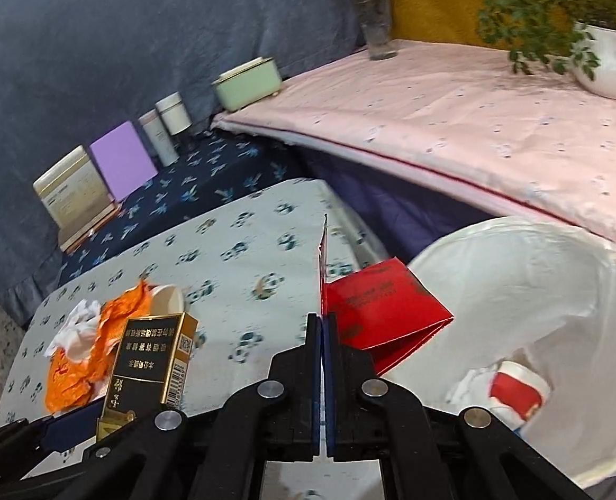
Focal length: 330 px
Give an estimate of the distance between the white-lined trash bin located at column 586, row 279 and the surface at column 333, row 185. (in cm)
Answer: Approximately 68.7 cm.
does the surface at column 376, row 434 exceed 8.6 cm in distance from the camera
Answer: No.
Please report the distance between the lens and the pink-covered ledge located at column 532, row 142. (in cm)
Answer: Approximately 32.4 cm.
